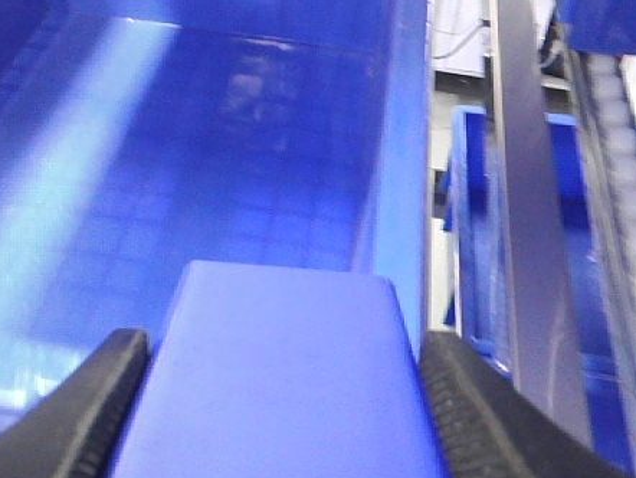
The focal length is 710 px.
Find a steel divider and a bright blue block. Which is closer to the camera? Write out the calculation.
Steel divider: pixel (517, 172), depth ≈ 52.1 cm
Bright blue block: pixel (281, 416), depth ≈ 8.9 cm
Compare the depths: 8.9 < 52.1
Closer: bright blue block
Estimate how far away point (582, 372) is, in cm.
40.7
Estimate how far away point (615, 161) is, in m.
0.582
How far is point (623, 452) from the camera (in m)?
0.466
